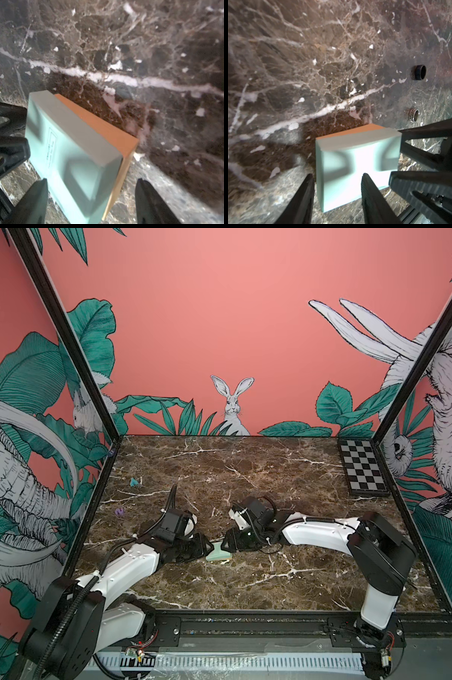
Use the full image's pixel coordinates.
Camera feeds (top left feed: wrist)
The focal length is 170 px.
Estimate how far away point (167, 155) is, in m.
0.105
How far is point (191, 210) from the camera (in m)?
0.102
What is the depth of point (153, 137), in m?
0.108
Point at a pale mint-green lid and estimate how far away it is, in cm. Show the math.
Position in the image: (68, 159)
Opposite edges: (30, 94), (107, 206)
Apparent size = √((107 - 30)² + (206 - 94)²) = 136 px
Actual size ≈ 8.6 cm
Depth = focal length · actual size / apparent size = 170 · 8.6 / 136 = 10.8 cm
